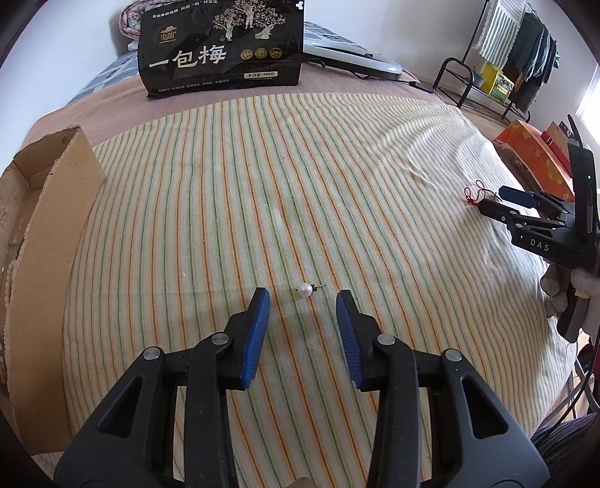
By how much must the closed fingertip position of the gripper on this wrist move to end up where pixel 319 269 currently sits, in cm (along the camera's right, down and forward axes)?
(1.2, -1.5, 1.1)

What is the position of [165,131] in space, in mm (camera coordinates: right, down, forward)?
(-144, -113, 198)

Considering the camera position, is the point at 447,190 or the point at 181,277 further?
the point at 447,190

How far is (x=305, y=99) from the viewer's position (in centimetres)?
25.2

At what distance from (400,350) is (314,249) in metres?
0.092

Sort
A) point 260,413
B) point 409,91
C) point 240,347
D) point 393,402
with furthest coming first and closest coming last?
1. point 409,91
2. point 260,413
3. point 240,347
4. point 393,402

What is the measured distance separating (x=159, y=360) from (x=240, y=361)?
0.029 meters

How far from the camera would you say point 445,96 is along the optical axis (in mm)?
1361

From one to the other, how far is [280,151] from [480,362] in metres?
0.244

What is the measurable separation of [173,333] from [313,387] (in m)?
0.084

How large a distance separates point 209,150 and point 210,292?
0.129 m

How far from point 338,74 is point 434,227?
0.330m

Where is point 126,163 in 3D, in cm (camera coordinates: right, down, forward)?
(-17.1, -7.2, 17.1)

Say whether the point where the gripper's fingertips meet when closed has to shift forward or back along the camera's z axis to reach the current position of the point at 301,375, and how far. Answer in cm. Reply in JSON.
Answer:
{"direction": "back", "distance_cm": 2.2}

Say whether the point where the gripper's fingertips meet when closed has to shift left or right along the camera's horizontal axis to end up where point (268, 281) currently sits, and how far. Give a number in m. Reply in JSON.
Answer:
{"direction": "left", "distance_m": 0.019}

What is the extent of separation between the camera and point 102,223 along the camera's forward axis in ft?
0.444

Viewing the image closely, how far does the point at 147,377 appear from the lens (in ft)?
0.168

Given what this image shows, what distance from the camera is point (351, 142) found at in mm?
213

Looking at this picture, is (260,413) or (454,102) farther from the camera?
(454,102)

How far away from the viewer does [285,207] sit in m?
0.163

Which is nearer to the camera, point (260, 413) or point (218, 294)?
point (260, 413)

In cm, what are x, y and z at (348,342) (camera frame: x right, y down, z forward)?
(1.9, 4.2, 8.3)

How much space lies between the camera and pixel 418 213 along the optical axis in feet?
0.587

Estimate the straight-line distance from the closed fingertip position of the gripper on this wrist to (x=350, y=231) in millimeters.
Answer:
59

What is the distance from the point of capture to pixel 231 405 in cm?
9.5

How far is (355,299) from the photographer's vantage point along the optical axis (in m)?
0.135

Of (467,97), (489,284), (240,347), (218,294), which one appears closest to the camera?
(240,347)
